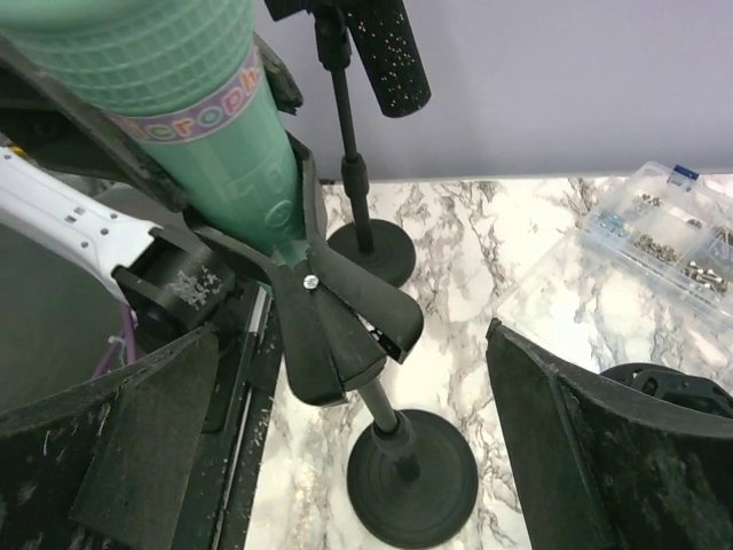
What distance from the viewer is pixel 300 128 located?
60.8 cm

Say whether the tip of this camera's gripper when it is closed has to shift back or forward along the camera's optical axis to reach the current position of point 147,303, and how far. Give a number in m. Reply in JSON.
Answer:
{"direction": "forward", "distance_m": 0.215}

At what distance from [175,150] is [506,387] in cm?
10.4

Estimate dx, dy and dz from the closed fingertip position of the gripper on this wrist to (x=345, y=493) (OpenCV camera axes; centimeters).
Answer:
(-1.5, 16.5, 23.3)

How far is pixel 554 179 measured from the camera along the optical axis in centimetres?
57.9

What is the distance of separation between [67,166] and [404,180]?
510 mm

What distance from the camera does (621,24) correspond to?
18.49 inches

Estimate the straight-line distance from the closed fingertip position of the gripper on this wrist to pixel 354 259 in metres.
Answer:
0.364

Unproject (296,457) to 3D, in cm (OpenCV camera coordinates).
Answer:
(-6.6, 16.3, 40.5)

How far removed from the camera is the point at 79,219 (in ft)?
1.220

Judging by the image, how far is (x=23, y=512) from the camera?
2.60 inches

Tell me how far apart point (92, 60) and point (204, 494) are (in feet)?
1.338

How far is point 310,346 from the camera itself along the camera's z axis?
0.116 meters

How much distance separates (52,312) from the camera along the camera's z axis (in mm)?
534

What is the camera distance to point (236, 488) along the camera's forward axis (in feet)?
1.296

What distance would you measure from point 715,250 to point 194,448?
541 millimetres

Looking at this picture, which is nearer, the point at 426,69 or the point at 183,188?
the point at 183,188

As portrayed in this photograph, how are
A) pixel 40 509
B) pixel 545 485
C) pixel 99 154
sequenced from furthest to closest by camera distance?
pixel 99 154, pixel 545 485, pixel 40 509

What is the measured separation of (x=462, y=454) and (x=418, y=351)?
11.0cm

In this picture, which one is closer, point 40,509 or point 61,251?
point 40,509

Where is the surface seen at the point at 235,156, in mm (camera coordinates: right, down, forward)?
(-31, -28, 104)

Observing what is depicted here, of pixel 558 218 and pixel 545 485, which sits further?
pixel 558 218

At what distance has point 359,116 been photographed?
0.582 meters

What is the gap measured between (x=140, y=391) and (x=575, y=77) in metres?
0.569

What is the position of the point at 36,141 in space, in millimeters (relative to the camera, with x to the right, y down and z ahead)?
(-107, -43, 142)

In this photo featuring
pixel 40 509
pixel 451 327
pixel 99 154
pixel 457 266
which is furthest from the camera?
pixel 457 266

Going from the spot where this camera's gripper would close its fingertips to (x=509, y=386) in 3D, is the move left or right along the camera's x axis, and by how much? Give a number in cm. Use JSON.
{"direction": "right", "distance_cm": 4.5}
